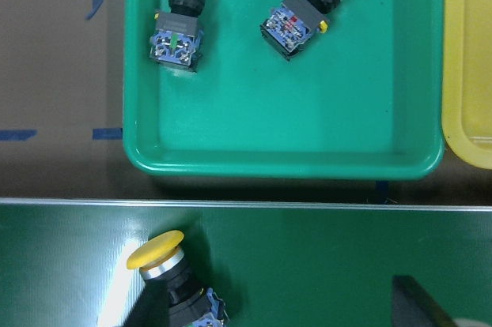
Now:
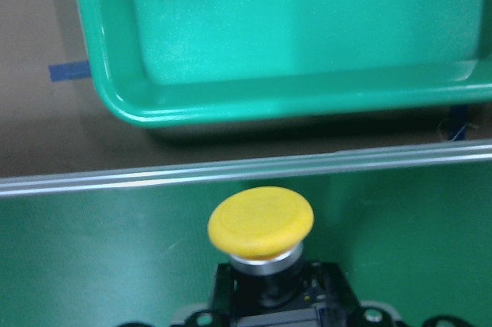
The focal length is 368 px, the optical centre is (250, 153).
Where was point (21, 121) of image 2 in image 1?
[64, 165]
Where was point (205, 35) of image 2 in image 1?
[204, 119]
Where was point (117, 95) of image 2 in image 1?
[137, 151]
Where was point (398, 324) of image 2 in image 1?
on the gripper
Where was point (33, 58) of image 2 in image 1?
[83, 122]
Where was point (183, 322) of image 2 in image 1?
on the gripper
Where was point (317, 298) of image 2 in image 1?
on the gripper
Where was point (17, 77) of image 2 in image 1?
[69, 134]
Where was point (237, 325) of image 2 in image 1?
on the gripper
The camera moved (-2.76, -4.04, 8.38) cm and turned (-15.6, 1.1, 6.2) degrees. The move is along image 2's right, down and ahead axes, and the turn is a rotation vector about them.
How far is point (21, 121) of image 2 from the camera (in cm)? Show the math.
Same point in image 1: (64, 165)
Lens distortion: small
Corrected for the turn = (64, 165) rotated by (15.6, -1.1, -6.2) degrees = (48, 84)
Disparity in y = 84 - 121 = -37 px
Pixels from centre = 84 - 153 = -69 px
Depth = (focal length * move down - pixels from centre * move ahead) / disparity = (368 * (-4.04) - (-69) * 8.38) / (-37) = (-1486.72 - (-578.22)) / (-37) = -908.5 / (-37) = 24.6 cm
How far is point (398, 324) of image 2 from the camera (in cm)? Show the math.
Same point in image 1: it moves with the camera, so can't triangulate
Depth ≈ 10.4 cm
